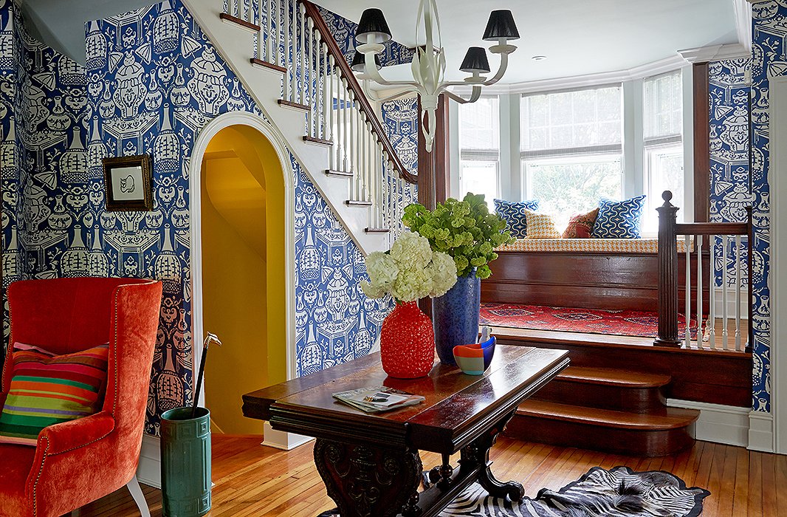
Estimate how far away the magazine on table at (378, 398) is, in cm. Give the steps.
Opposite edges: (331, 396), (424, 399)
Real span ≈ 28.5 cm
Span in the image = sqrt((424 - 331)^2 + (399 - 396)^2) = 93 px
Focal length ≈ 640 px
Distance = focal length * real span / span in the image = 640 * 28.5 / 93 = 196.1 cm
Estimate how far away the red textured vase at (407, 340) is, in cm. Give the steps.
Opposite edges: (406, 302), (406, 379)
Real span ≈ 27.3 cm
Span in the image = 379 - 302 = 77 px
Distance = focal length * real span / span in the image = 640 * 27.3 / 77 = 226.9 cm
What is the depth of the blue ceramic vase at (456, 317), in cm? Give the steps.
Opposite edges: (457, 279), (454, 363)
Real span ≈ 32.7 cm
Span in the image = sqrt((457 - 454)^2 + (363 - 279)^2) = 84 px
Distance = focal length * real span / span in the image = 640 * 32.7 / 84 = 249.1 cm
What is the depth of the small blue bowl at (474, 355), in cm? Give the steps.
Opposite edges: (453, 352), (494, 352)
Real span ≈ 14.9 cm
Span in the image = 494 - 453 = 41 px
Distance = focal length * real span / span in the image = 640 * 14.9 / 41 = 232.6 cm
